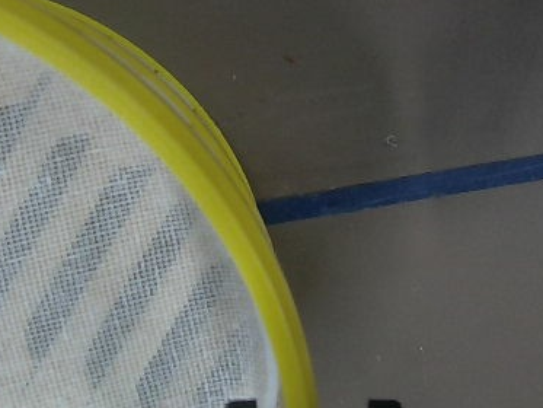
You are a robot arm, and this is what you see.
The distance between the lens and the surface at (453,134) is 258 millimeters.
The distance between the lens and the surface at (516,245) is 270 millimeters.
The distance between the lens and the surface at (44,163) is 158 millimeters.
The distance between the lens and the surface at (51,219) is 162 millimeters.
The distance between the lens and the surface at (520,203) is 266 millimeters.
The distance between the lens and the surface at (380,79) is 251 millimeters.
